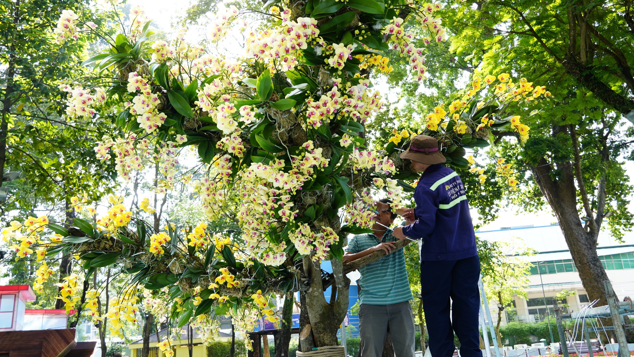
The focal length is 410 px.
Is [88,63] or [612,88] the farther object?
[612,88]

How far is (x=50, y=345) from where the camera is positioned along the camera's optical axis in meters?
3.99

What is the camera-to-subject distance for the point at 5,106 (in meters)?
6.12

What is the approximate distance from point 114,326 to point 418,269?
841 centimetres

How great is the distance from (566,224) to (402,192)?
876 cm

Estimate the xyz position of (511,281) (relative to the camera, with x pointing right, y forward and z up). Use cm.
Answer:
(919, 1909, -487)

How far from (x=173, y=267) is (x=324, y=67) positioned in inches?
50.8

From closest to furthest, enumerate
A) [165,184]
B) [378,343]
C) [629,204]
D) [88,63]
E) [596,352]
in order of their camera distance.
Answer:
[88,63]
[165,184]
[378,343]
[629,204]
[596,352]

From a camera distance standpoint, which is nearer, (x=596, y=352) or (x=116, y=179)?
(x=116, y=179)

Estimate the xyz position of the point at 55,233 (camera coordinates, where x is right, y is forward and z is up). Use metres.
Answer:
(-1.23, 1.90, -0.26)

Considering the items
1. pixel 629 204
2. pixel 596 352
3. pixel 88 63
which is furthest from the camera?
pixel 596 352

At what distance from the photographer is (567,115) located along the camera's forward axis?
612cm

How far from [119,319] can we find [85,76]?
117cm

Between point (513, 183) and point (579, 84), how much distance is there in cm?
401

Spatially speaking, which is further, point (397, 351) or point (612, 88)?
point (612, 88)

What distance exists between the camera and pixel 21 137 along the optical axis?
6.37 metres

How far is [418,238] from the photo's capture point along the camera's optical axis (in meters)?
2.36

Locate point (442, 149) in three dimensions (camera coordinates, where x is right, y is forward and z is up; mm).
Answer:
(775, 2504, 178)

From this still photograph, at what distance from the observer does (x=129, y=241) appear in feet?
6.68

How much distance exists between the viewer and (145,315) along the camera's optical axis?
1434cm

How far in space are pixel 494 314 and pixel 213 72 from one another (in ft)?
104

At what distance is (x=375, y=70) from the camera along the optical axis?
3420 mm

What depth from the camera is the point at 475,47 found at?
6219 millimetres
